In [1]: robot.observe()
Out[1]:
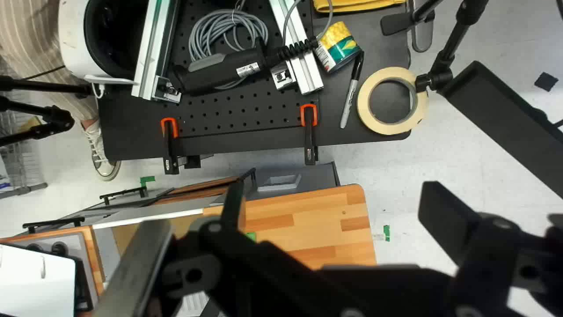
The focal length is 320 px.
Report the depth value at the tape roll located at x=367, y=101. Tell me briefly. 53.7 centimeters or so.
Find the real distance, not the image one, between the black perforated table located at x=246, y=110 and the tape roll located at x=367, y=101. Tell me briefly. Just about 21.2 centimeters.
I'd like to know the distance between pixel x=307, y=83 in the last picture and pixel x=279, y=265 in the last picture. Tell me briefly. ~47.9 centimeters
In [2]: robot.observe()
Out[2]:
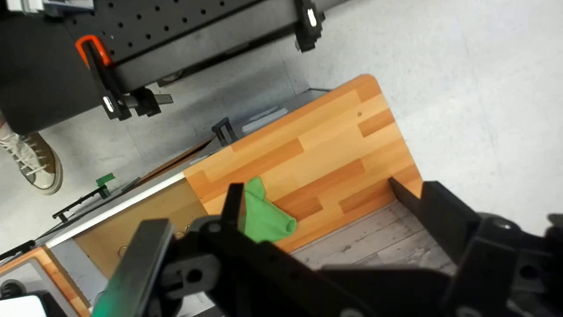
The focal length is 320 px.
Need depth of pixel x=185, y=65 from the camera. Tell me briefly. Roughly 41.2 centimeters.
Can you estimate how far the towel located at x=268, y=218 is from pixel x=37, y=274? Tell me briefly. approx 51.4 centimeters
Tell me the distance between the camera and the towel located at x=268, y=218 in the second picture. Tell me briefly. Its depth is about 57.5 centimeters.
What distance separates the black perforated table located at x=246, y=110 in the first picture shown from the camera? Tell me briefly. Estimated at 58.5 centimeters.
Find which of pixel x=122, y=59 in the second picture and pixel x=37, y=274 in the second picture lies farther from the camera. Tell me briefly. Looks like pixel x=37, y=274 in the second picture.
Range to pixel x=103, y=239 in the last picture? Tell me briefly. Roughly 74.6 centimeters from the viewpoint.
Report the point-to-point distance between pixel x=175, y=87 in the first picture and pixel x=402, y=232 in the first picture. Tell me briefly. Best guess: 110.2 centimeters.
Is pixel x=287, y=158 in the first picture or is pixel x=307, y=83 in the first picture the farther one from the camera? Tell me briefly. Pixel x=287, y=158 in the first picture is the farther one.
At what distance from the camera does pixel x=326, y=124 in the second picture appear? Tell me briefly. Roughly 57.4 centimeters.
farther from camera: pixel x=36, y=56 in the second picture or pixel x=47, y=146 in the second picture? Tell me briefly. Pixel x=47, y=146 in the second picture is further away.
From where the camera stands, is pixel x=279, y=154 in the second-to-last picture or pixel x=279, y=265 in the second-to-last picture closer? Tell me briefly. Going with pixel x=279, y=265 in the second-to-last picture.
